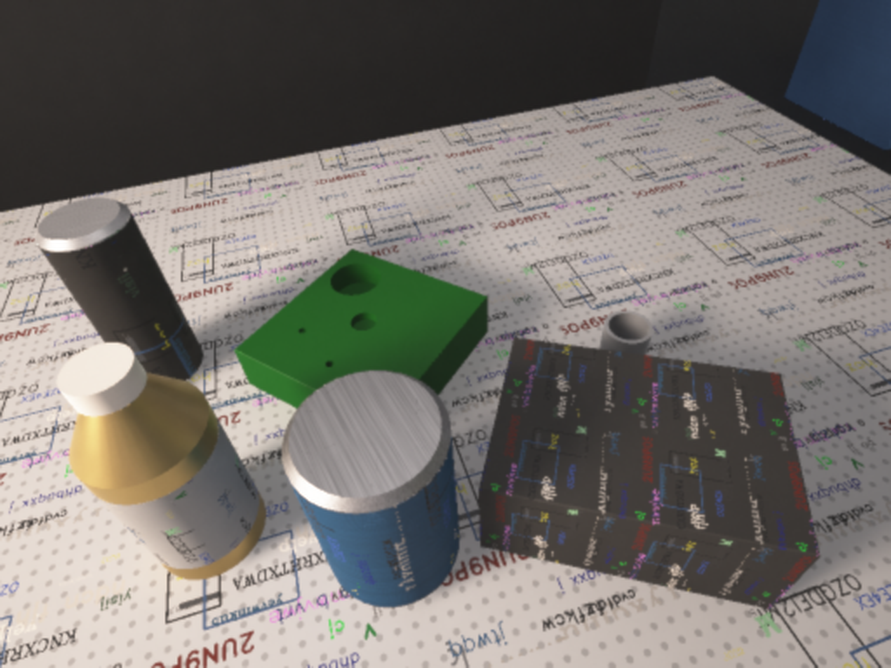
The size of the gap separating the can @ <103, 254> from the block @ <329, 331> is 4 centimeters.
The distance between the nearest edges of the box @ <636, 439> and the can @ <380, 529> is 1 centimeter.
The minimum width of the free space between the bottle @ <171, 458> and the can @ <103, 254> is 9 centimeters.
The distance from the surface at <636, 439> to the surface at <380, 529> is 14 centimeters.
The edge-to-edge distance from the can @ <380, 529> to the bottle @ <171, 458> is 4 centimeters.
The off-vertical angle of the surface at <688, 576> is 0°.
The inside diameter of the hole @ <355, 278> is 4 centimeters.
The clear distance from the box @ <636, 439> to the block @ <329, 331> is 5 centimeters.
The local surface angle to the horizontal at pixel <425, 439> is 0°.
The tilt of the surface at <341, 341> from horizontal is 0°.
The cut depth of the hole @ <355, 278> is 2 centimeters.
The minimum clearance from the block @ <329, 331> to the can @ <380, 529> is 2 centimeters.
